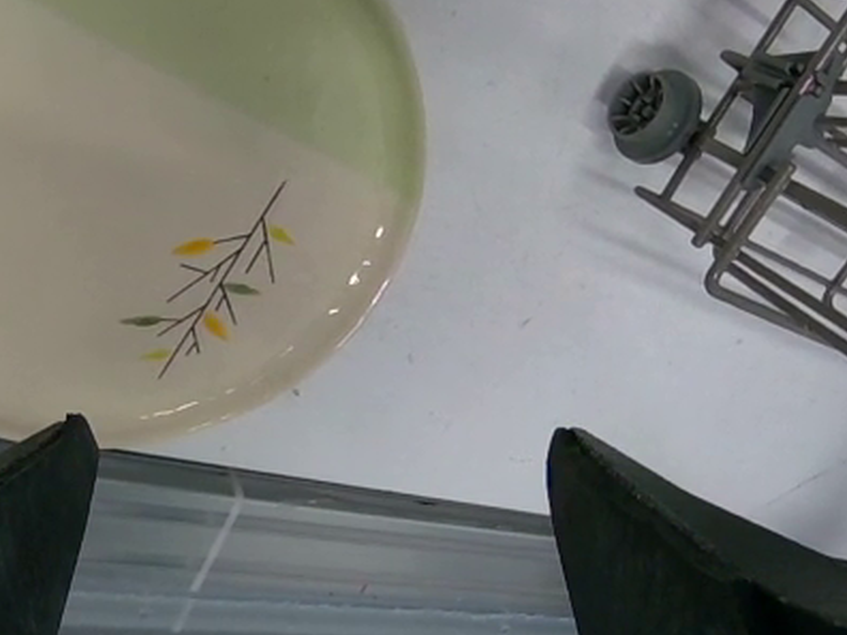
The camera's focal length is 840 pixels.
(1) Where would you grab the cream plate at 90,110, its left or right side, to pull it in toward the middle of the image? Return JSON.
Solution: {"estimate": "right"}
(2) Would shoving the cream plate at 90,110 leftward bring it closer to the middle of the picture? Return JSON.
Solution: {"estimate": "no"}
